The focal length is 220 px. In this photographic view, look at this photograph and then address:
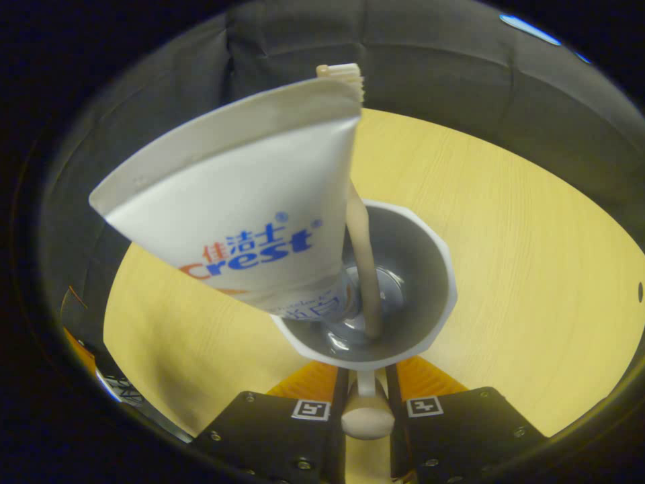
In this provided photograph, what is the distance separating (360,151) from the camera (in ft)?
0.900

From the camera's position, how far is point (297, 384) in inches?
3.46

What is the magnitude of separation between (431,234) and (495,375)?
171 mm

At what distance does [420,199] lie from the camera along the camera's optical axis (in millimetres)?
215

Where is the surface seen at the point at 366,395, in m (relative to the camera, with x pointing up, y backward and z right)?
(-0.082, -0.076, 0.016)

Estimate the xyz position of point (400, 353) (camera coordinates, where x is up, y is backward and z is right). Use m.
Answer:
(-0.051, -0.072, 0.029)

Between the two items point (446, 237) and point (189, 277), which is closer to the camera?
point (446, 237)

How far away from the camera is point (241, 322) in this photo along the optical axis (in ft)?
0.619

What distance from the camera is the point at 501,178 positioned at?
211mm

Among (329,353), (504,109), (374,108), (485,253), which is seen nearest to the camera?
(329,353)

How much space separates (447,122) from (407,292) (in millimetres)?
410

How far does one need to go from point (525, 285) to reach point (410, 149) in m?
0.248

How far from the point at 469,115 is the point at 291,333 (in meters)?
0.465

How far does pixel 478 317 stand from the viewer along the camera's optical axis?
142mm

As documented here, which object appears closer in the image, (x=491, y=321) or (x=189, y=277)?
(x=491, y=321)

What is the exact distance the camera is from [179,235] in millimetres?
39

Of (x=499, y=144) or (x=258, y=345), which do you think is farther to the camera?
(x=499, y=144)

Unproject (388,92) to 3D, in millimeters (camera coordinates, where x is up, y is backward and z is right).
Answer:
(369, -343, 119)

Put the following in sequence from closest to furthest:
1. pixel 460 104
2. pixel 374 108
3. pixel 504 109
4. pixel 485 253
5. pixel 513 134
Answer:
pixel 485 253, pixel 504 109, pixel 513 134, pixel 460 104, pixel 374 108

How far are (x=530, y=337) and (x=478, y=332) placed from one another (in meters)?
0.067

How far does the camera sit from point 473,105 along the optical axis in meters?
0.246

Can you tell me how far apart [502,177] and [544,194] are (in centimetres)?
8.3

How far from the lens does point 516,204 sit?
0.616 ft
